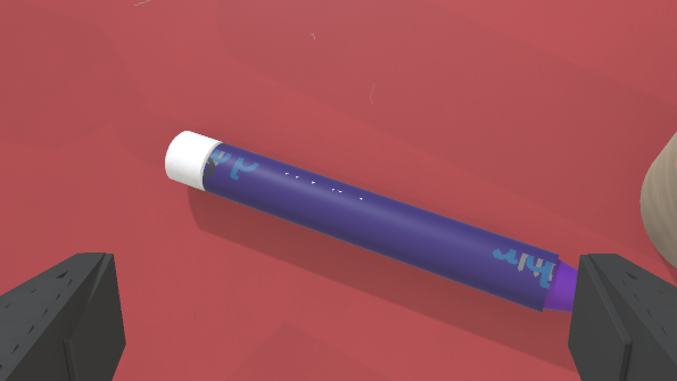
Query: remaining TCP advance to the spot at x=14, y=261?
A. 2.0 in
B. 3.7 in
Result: B
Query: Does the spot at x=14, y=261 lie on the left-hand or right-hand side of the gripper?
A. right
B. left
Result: B
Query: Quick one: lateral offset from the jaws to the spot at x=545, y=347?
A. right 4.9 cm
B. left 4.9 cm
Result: A
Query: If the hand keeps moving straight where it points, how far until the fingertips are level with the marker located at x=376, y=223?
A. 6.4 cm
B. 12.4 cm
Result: A
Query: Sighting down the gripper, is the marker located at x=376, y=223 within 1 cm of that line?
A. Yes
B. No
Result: B
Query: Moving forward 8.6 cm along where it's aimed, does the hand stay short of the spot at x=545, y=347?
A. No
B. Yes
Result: A
